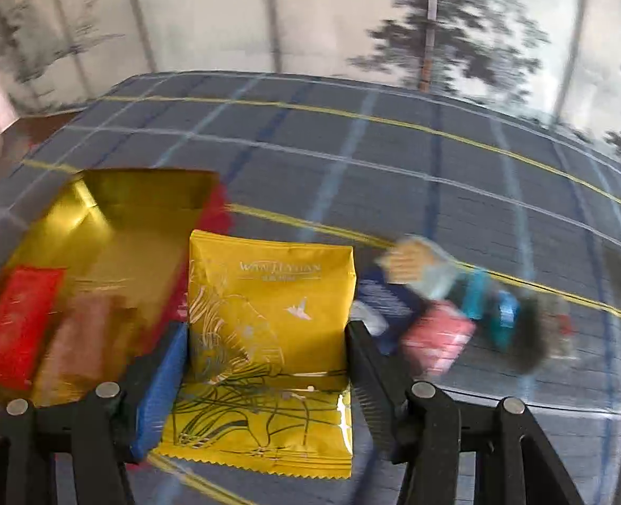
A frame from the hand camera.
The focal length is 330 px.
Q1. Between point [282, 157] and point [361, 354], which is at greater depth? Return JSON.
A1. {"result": "point [282, 157]"}

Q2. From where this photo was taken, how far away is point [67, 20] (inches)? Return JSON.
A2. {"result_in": 32.8}

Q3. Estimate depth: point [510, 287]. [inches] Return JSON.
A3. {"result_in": 9.4}

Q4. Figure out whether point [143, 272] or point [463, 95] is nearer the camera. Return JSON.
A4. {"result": "point [143, 272]"}

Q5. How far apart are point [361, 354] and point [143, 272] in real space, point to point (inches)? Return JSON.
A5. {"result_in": 8.5}

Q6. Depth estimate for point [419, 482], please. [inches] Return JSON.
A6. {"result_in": 1.9}

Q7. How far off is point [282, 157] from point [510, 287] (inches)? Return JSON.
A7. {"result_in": 10.5}

